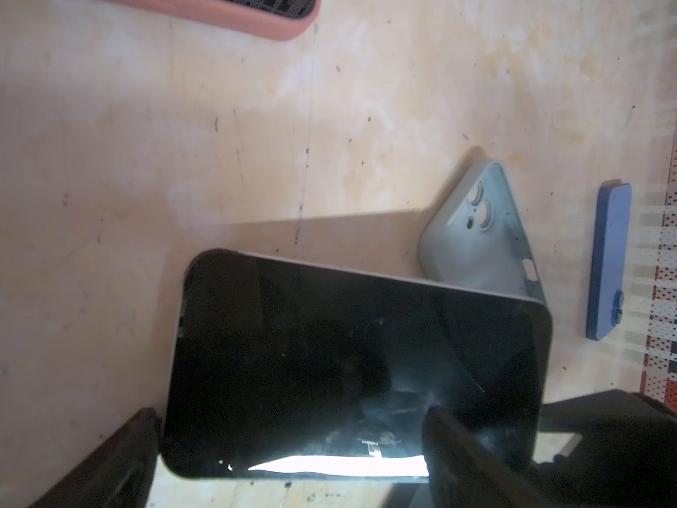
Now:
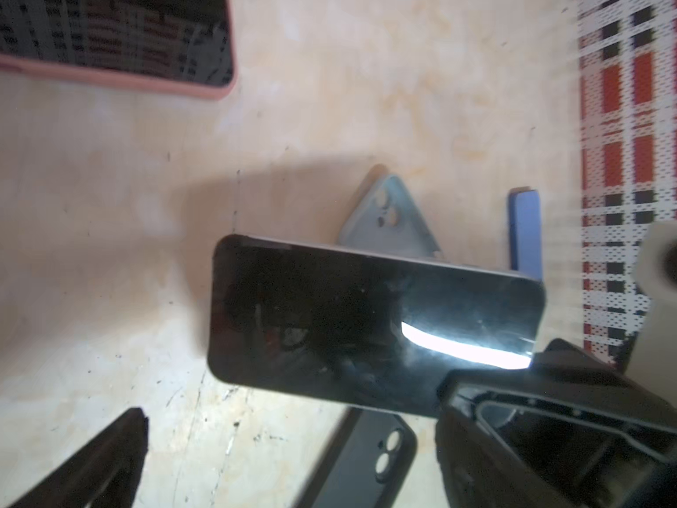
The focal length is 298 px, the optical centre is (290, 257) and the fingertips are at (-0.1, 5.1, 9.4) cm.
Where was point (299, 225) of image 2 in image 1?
[377, 226]
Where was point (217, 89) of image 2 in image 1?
[290, 22]
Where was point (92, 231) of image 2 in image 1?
[103, 233]
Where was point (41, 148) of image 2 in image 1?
[25, 101]
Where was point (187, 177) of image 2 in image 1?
[240, 155]
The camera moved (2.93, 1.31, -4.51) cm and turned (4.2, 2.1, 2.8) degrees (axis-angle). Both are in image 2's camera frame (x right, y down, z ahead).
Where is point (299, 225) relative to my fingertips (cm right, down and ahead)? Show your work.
Same point in image 1: (377, 226)
Lens distortion: small
With the camera's turn undone = (377, 226) rotated by (-4.2, -2.1, -2.8) degrees = (364, 244)
Parallax in x = 364 − 299 = 65 px
Pixels from centre = 364 − 290 = 74 px
Depth = (focal length × move right − pixels from centre × move ahead) ÷ parallax = (298 × 2.93 − 74 × (-4.51)) ÷ 65 = (873.14 − (-333.74)) ÷ 65 = 1206.88 ÷ 65 = 18.6 cm
Right of the camera ≈ 0.6 cm
Down from the camera ≈ -1.8 cm
From the fingertips = (right, down, depth) − fingertips = (0.6, -1.8, 18.6) − (-0.1, 5.1, 9.4) = (0.7, -6.9, 9.2) cm
Between the fingers? no
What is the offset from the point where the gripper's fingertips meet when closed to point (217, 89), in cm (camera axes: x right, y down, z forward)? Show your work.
Same point in image 1: (290, 22)
Lens distortion: small
With the camera's turn undone = (290, 22) rotated by (-4.2, -2.1, -2.8) degrees = (269, 56)
Parallax in x = 269 − 217 = 52 px
Pixels from centre = 269 − 290 = -21 px
Depth = (focal length × move right − pixels from centre × move ahead) ÷ parallax = (298 × 2.93 − (-21) × (-4.51)) ÷ 52 = (873.14 − 94.71) ÷ 52 = 778.43 ÷ 52 = 15.0 cm
Right of the camera ≈ -3.7 cm
Down from the camera ≈ -7.9 cm
From the fingertips = (right, down, depth) − fingertips = (-3.7, -7.9, 15.0) − (-0.1, 5.1, 9.4) = (-3.6, -13.0, 5.6) cm
Between the fingers? no
